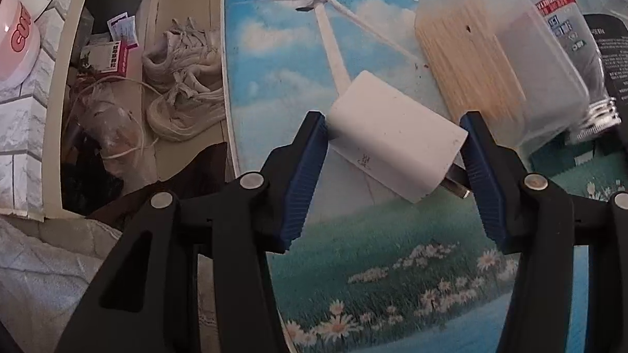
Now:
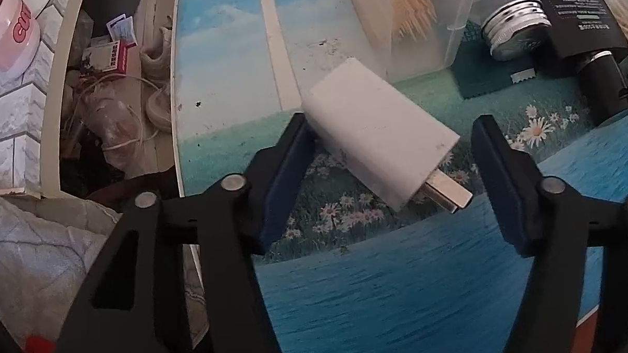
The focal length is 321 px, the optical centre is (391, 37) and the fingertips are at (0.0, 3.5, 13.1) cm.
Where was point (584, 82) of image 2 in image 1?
out of view
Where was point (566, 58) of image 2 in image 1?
[626, 144]
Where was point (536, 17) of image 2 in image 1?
[615, 115]
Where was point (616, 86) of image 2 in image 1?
out of view
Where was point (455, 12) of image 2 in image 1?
[554, 109]
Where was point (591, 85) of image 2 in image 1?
out of view
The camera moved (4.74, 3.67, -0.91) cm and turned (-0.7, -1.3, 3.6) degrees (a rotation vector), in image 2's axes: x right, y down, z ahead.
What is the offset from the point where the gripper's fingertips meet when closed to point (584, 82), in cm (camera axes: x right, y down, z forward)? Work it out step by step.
In image 1: out of view, so can't triangulate
Depth ≈ 14.0 cm
Right of the camera ≈ 9.8 cm
Down from the camera ≈ 2.3 cm
Offset = (right, down, depth) − fingertips = (9.8, 2.3, 14.0) − (0.0, 3.5, 13.1) = (9.8, -1.2, 0.9) cm
Is that point where the fingertips would close? no
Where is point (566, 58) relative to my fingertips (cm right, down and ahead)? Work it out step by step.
In image 1: (626, 144)
Lens distortion: too large to triangulate
Depth ≈ 13.5 cm
Right of the camera ≈ 8.2 cm
Down from the camera ≈ 1.0 cm
Offset = (right, down, depth) − fingertips = (8.2, 1.0, 13.5) − (0.0, 3.5, 13.1) = (8.2, -2.5, 0.4) cm
Is that point where the fingertips would close? no
